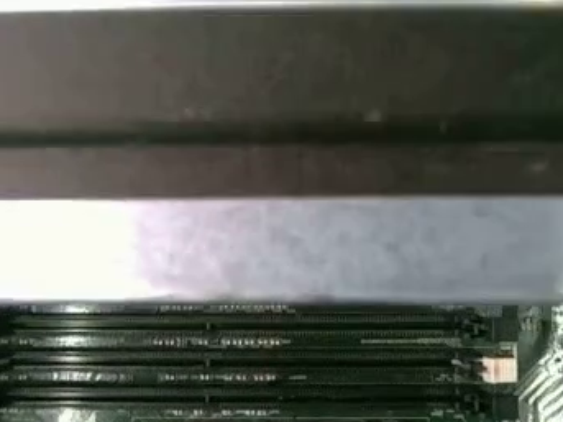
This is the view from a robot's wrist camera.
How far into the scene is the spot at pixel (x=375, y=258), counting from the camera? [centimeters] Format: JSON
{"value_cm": 12.4}
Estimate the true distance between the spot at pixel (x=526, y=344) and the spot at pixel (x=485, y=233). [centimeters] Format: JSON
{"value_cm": 7.5}
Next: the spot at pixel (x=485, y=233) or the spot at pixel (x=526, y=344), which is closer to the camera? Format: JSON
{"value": "spot at pixel (x=485, y=233)"}
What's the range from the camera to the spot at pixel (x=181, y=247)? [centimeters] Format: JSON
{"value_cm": 12.4}
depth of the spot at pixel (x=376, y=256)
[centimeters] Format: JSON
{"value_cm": 12.4}
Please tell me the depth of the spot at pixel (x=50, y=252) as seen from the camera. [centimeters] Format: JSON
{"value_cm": 12.5}
